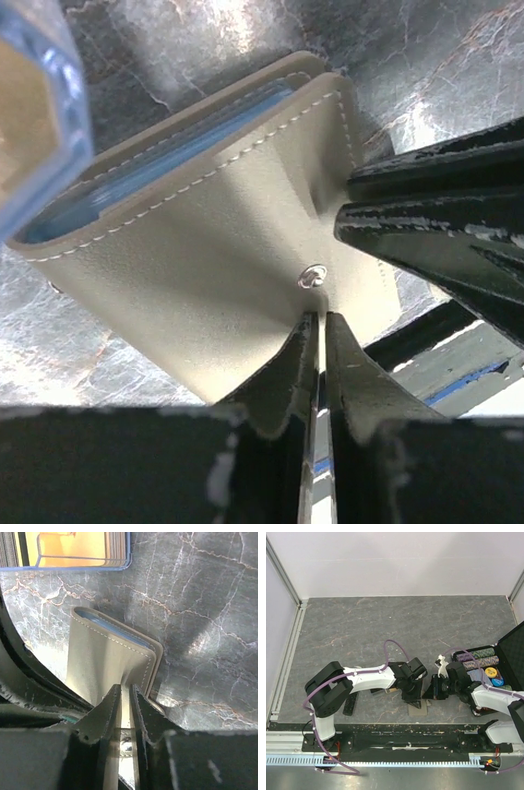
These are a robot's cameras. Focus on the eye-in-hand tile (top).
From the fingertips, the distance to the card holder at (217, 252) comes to 50 millimeters.
